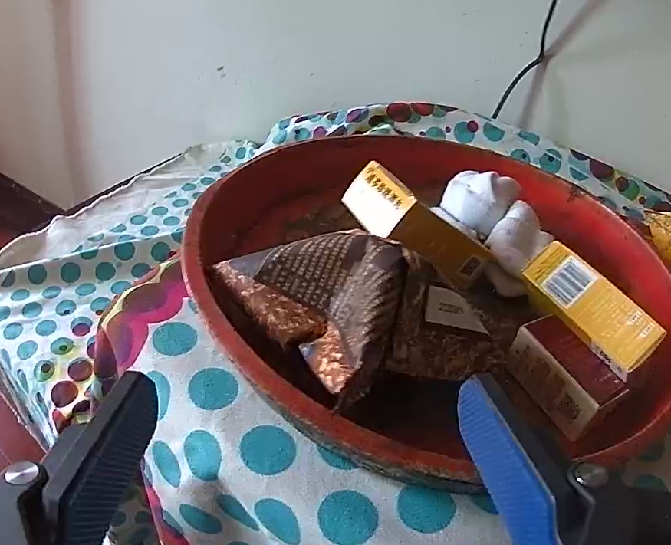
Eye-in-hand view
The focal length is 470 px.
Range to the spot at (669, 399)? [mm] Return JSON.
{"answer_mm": 183}

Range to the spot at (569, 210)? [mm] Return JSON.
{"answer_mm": 366}

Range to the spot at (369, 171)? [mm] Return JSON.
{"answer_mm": 266}

